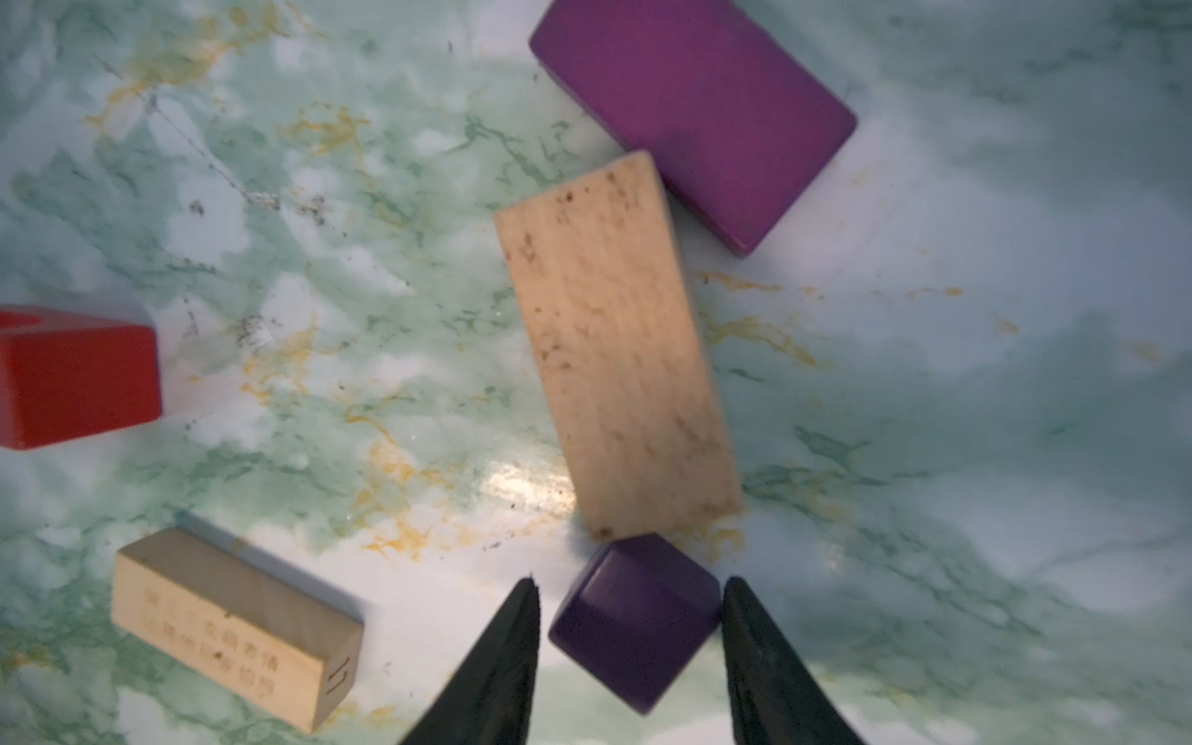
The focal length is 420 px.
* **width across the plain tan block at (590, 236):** 3.5cm
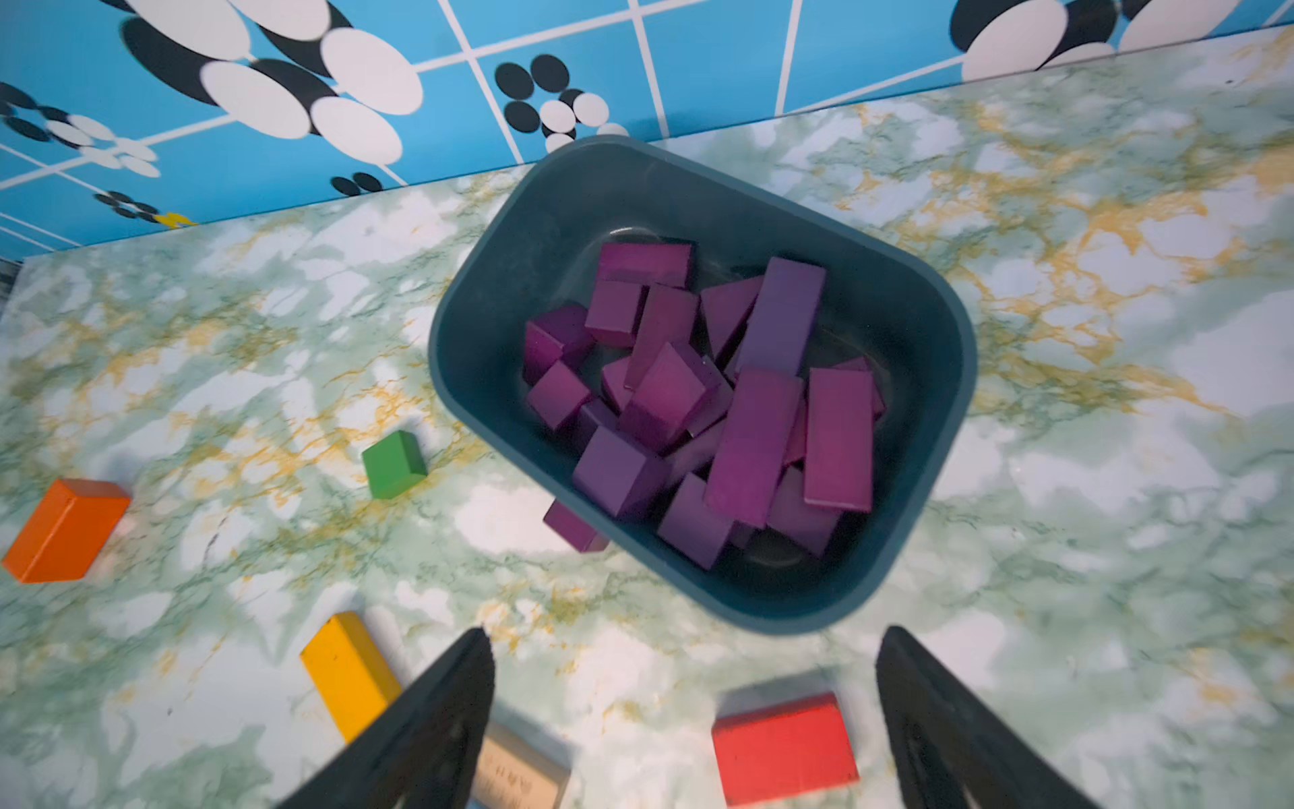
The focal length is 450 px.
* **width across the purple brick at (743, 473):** 2.8cm
